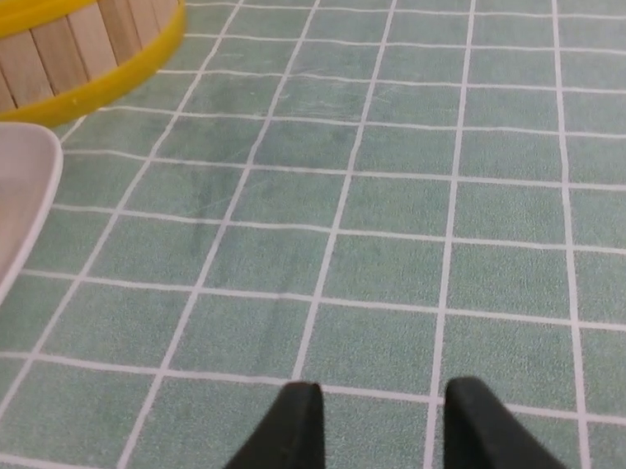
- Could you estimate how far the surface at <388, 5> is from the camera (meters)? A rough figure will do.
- 0.46 m.
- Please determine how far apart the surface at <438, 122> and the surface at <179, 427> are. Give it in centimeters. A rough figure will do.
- 20 cm.
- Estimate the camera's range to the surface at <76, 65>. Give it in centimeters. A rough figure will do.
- 38 cm.
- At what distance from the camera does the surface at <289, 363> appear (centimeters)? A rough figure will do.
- 27 cm.
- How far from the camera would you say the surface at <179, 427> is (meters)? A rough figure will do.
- 0.25 m.
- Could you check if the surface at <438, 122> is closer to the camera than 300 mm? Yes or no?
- No.
